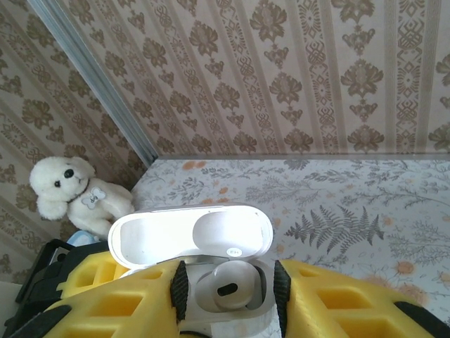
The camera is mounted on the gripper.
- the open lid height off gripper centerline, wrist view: 0.8 centimeters up
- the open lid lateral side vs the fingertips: left
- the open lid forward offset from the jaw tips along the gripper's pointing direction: 1.0 centimeters
